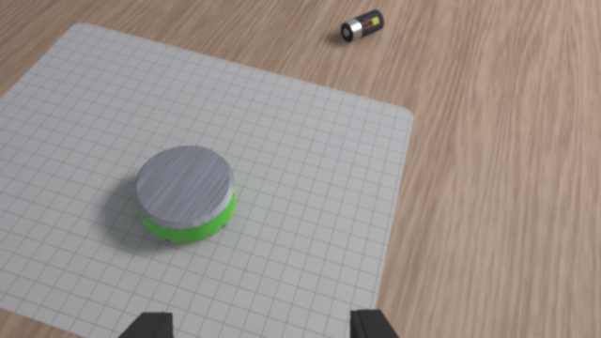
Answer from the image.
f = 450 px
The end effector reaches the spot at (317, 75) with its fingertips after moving 3.9 cm to the right, 10.7 cm up and 39.7 cm forward.
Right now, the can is 25.1 cm from the gripper tips.
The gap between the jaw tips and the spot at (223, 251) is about 25.1 cm.
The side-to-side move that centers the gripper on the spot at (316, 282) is 3.0 cm to the right.
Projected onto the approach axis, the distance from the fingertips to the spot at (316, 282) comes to 22.6 cm.
